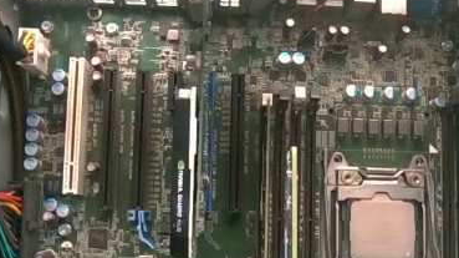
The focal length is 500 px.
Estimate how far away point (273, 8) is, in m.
0.335
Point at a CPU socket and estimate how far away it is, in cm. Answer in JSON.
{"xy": [380, 252], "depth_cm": 32.0}
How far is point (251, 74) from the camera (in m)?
0.330
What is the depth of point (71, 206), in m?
0.314
